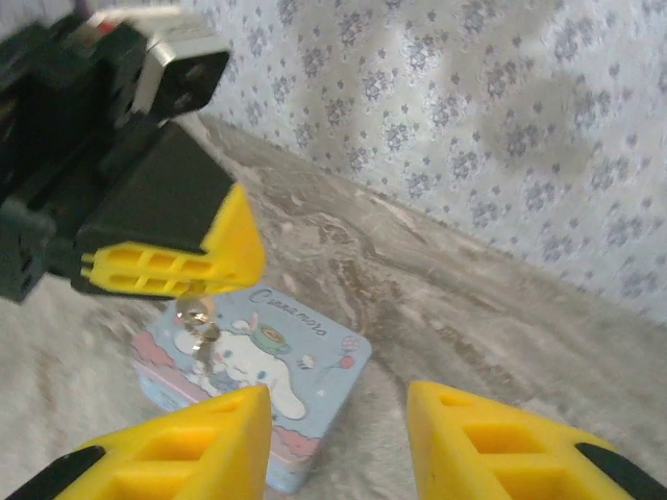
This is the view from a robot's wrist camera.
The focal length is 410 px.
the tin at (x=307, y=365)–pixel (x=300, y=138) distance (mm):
452
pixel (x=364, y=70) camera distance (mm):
570
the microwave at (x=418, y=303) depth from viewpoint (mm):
no microwave in view
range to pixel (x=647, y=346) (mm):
524
